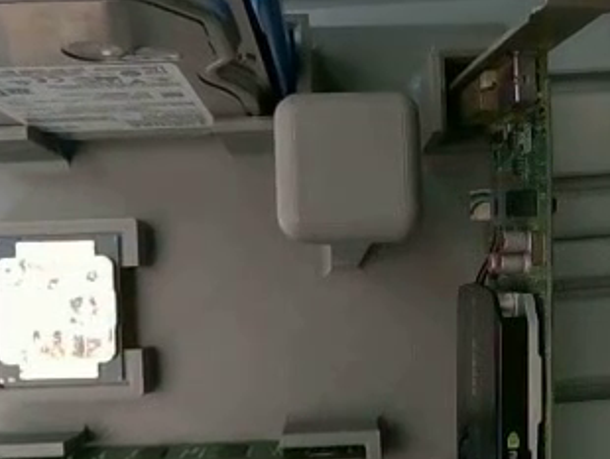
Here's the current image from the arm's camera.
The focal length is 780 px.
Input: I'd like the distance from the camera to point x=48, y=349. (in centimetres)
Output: Its depth is about 28.3 centimetres.
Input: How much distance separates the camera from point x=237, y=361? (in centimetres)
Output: Approximately 29.4 centimetres.
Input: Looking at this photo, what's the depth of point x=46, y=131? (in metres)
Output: Point x=46, y=131 sits about 0.279 metres away.
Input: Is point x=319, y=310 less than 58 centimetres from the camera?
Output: Yes
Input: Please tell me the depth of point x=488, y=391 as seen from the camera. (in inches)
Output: About 8.5 inches.
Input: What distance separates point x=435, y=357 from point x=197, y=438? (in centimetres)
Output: That's roughly 9.6 centimetres.
